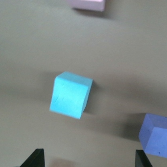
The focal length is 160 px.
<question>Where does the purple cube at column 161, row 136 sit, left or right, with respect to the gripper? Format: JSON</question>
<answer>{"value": "right"}</answer>
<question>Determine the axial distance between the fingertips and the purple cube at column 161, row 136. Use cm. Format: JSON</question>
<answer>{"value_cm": 11.3}</answer>
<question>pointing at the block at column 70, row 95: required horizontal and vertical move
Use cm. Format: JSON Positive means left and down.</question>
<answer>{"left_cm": 4.3, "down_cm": -4.9}</answer>
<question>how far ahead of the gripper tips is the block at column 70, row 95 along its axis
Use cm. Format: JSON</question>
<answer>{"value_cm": 11.7}</answer>
